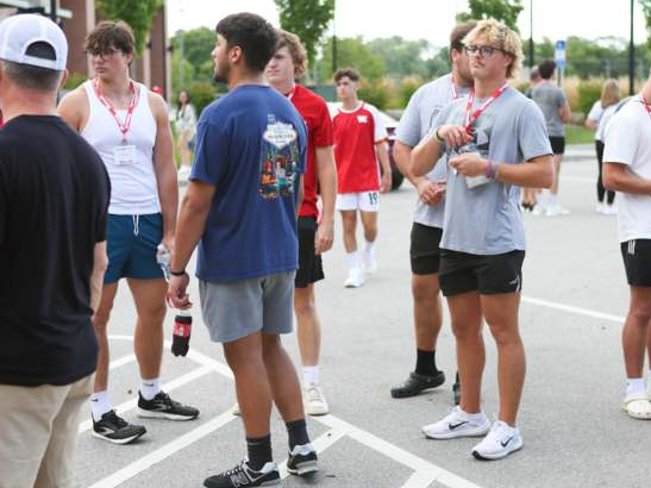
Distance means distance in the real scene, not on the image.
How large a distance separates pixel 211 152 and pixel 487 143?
1.51 metres

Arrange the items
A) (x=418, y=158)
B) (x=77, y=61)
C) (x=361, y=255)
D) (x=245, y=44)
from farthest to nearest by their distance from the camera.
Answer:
(x=77, y=61)
(x=361, y=255)
(x=418, y=158)
(x=245, y=44)

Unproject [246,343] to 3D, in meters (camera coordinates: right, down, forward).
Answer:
(-0.36, 0.46, 5.03)

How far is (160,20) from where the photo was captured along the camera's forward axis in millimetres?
51099

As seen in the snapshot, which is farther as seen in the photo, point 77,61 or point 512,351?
point 77,61

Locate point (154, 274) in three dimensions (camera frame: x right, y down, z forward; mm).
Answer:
(-932, 165, 5947)

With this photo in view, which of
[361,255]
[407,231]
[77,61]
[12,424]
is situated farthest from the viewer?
[77,61]

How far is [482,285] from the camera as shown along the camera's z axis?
216 inches

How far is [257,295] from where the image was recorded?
5031 mm

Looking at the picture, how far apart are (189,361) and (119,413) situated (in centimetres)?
132

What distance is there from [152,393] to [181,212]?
5.69ft

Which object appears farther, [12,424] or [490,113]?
[490,113]

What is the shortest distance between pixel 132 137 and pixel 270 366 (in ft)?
4.90

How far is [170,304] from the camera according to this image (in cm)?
523

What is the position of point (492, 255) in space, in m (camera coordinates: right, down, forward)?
(0.84, 0.06, 5.43)

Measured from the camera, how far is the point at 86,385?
11.4 ft

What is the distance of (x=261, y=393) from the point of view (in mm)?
5058

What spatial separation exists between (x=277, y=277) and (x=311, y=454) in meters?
0.87

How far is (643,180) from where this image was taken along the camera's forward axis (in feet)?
19.7

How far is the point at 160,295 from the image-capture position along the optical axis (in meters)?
5.96

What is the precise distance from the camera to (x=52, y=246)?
10.7 ft

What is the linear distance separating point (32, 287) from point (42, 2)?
37364 mm

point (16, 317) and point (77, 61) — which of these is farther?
point (77, 61)
